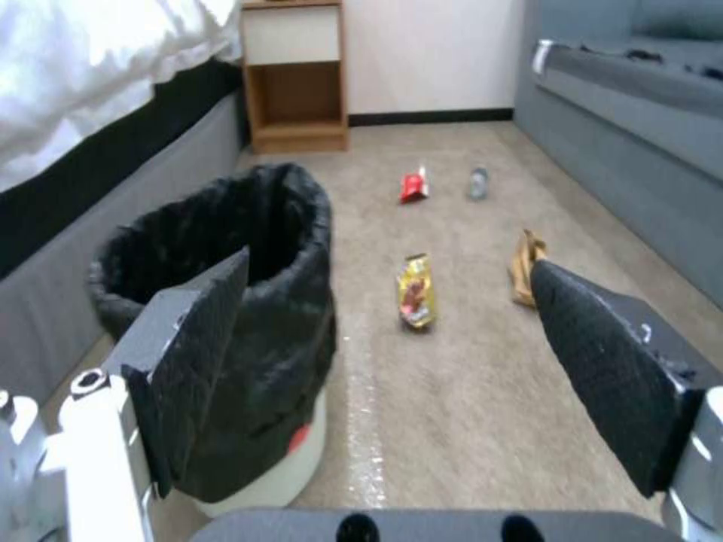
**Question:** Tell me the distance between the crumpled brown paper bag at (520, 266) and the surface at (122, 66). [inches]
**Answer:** roughly 34.2 inches

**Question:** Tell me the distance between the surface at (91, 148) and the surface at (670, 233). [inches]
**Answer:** roughly 49.3 inches

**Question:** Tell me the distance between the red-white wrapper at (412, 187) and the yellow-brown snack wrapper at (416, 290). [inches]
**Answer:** roughly 16.6 inches

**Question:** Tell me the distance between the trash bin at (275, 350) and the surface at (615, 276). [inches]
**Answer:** roughly 32.3 inches

